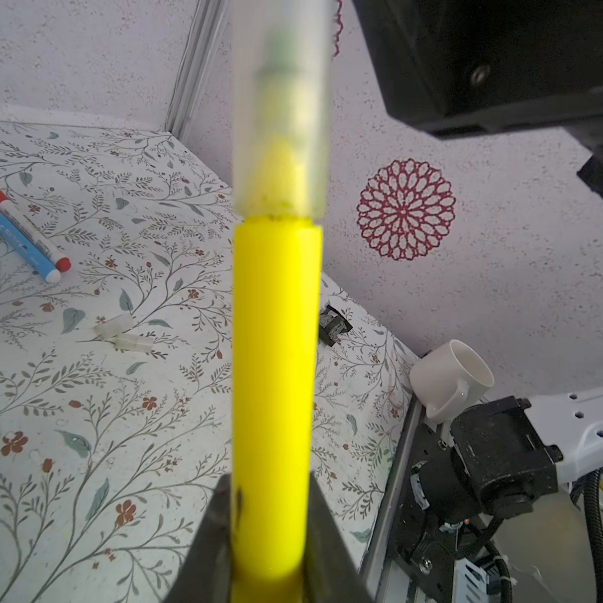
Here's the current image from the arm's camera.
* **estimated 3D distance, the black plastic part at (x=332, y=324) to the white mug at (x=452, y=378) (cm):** 18.4
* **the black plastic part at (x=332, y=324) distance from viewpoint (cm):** 52.2
